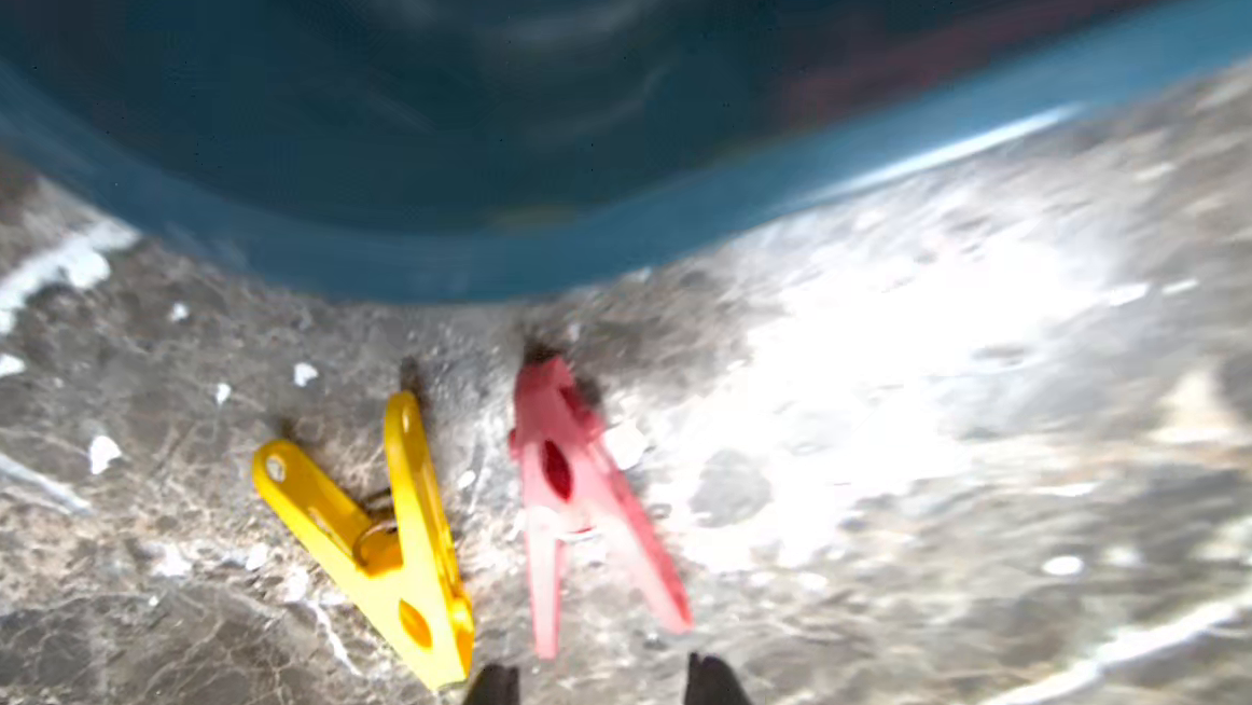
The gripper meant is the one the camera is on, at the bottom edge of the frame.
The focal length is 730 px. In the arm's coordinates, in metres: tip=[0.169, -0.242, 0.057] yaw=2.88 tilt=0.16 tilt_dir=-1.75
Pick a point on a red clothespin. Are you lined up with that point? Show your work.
Red clothespin: pixel (578, 494)
Going straight down, the gripper lands at: (595, 522)
Gap right in the picture ≈ -0.003 m
Gap up in the picture ≈ 0.007 m
Picture right, in the arm's axes = (cos(yaw), sin(yaw)) = (cos(2.88), sin(2.88)) = (-0.966, 0.259)
Picture up, in the arm's axes = (-sin(yaw), cos(yaw)) = (-0.259, -0.966)
Move = gap right · picture right + gap up · picture up = -0.003 · (-0.966, 0.259) + 0.007 · (-0.259, -0.966) = (0.001, -0.008) m
Goal = tip + move = (0.169, -0.242) + (0.001, -0.008) = (0.170, -0.250) m
Distance to move = √(0.001² + (-0.008)²) = 0.008 m
Lined up (within 0.02 m)? 0.008 < 0.02, so yes
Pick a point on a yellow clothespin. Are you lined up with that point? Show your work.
Yellow clothespin: pixel (390, 565)
Going straight down, the gripper lands at: (595, 522)
Gap right in the picture ≈ -0.038 m
Gap up in the picture ≈ -0.010 m
Picture right, in the arm's axes = (cos(yaw), sin(yaw)) = (cos(2.88), sin(2.88)) = (-0.966, 0.259)
Picture up, in the arm's axes = (-sin(yaw), cos(yaw)) = (-0.259, -0.966)
Move = gap right · picture right + gap up · picture up = -0.038 · (-0.966, 0.259) + (-0.010) · (-0.259, -0.966) = (0.039, 0.000) m
Goal = tip + move = (0.169, -0.242) + (0.039, 0.000) = (0.208, -0.242) m
Distance to move = √(0.039² + 0.000²) = 0.039 m
Lined up (within 0.02 m)? 0.039 ≥ 0.02, so no
